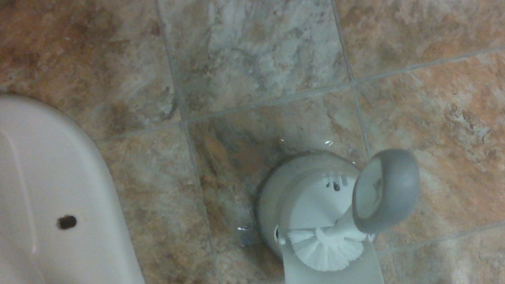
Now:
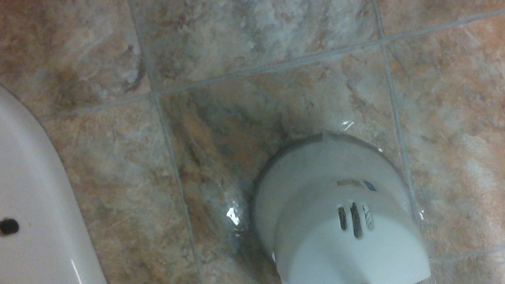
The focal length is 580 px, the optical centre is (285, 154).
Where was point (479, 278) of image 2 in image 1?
[434, 263]
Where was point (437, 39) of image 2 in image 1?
[391, 81]
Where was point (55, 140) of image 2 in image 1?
[107, 157]
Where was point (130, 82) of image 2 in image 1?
[166, 113]
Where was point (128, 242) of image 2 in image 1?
[159, 237]
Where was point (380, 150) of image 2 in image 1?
[354, 162]
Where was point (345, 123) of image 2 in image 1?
[327, 142]
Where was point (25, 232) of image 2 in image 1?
[81, 226]
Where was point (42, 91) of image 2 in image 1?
[100, 120]
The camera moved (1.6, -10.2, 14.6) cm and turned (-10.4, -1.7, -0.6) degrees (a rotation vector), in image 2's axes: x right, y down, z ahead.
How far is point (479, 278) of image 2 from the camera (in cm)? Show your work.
Match in image 1: (434, 263)
Lens distortion: small
Corrected for the turn = (434, 263) rotated by (10.4, 1.7, 0.6) degrees = (449, 159)
Shift in y = 159 − 278 = -119 px
Pixels from centre = 159 − 154 = 5 px
Depth = (focal length × move down − pixels from centre × move ahead) ÷ shift = (580 × (-10.2) − 5 × 14.6) ÷ (-119) = (-5916 − 73) ÷ (-119) = -5989 ÷ (-119) = 50.3 cm
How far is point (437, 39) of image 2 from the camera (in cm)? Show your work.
Match in image 1: (391, 81)
Lens distortion: small
Corrected for the turn = (391, 81) rotated by (10.4, 1.7, 0.6) degrees = (415, -29)
Shift in y = -29 − 39 = -68 px
Pixels from centre = -29 − 154 = -183 px
Depth = (focal length × move down − pixels from centre × move ahead) ÷ shift = (580 × (-10.2) − (-183) × 14.6) ÷ (-68) = (-5916 − (-2671.8)) ÷ (-68) = -3244.2 ÷ (-68) = 47.7 cm
